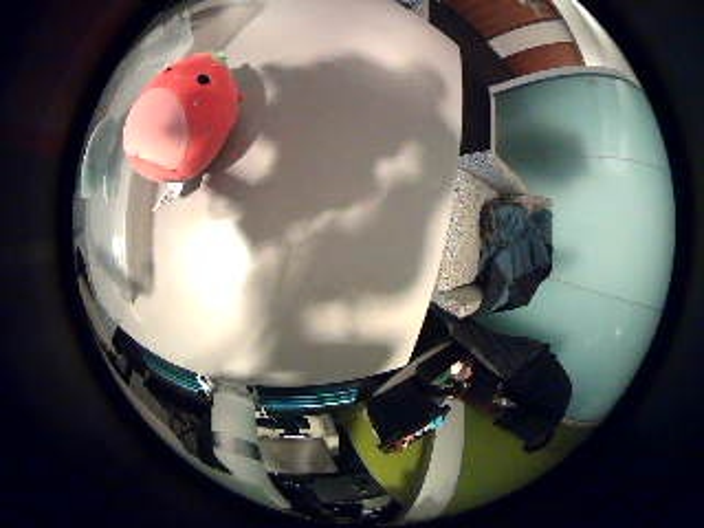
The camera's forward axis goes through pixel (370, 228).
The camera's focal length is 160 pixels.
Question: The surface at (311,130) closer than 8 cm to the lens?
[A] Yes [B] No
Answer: [B] No

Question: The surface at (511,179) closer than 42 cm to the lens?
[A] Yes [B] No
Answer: [B] No

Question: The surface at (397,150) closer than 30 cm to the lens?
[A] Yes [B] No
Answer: [A] Yes

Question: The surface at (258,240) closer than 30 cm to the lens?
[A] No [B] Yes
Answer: [B] Yes

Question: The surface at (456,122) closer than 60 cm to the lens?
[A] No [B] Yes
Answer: [B] Yes

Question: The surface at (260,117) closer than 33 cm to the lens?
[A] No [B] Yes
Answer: [B] Yes

